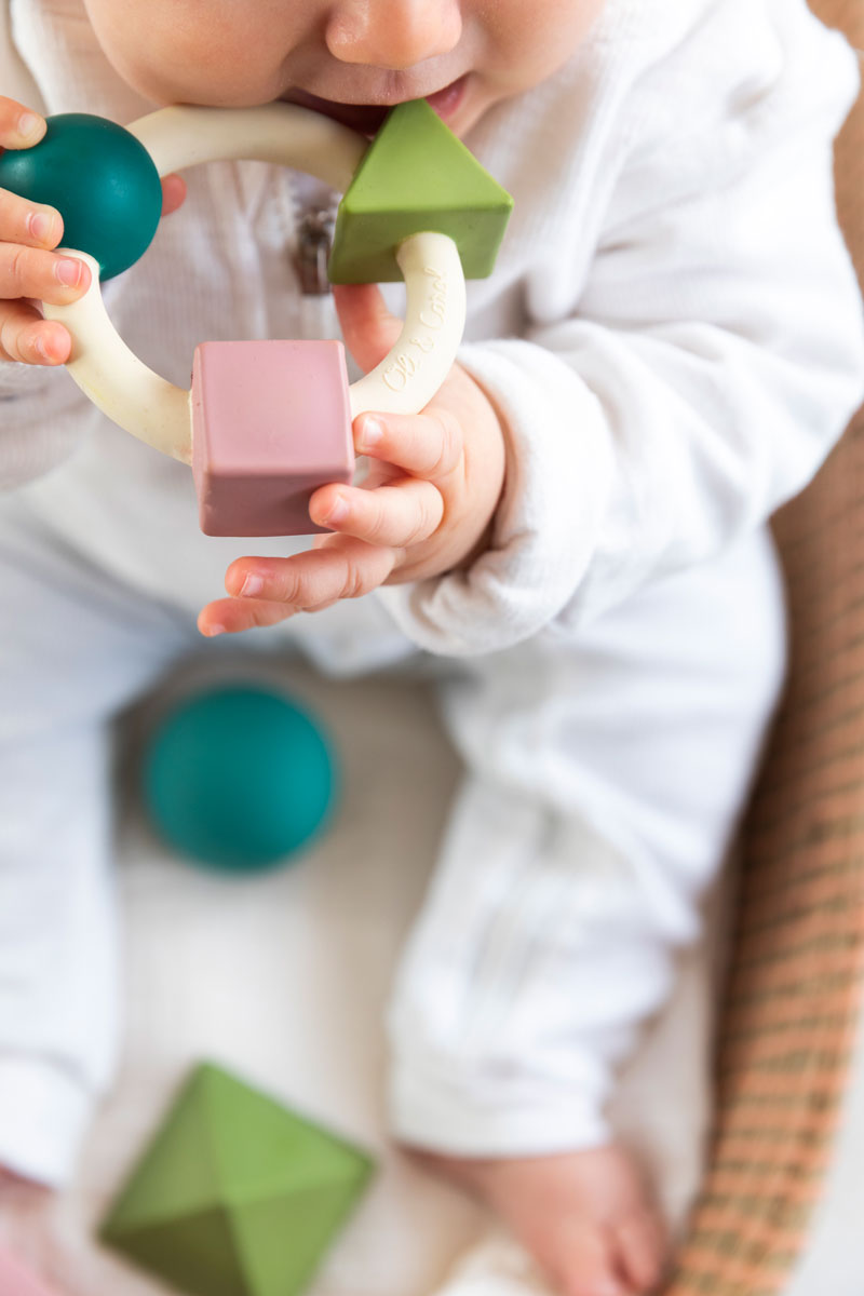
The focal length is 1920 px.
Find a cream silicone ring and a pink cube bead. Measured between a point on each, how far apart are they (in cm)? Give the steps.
Cream silicone ring: at (324, 162), depth ≈ 44.2 cm
Pink cube bead: at (267, 432), depth ≈ 37.2 cm
Difference in the image plane ≈ 7.0 cm
Depth difference = 44.2 - 37.2 = 7.0 cm
Total distance = √(difference in the image plane² + depth difference²) = √(7.0² + 7.0²) = 9.9 cm
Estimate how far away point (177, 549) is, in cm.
59.1
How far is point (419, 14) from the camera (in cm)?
39.3
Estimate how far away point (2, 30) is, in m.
0.475
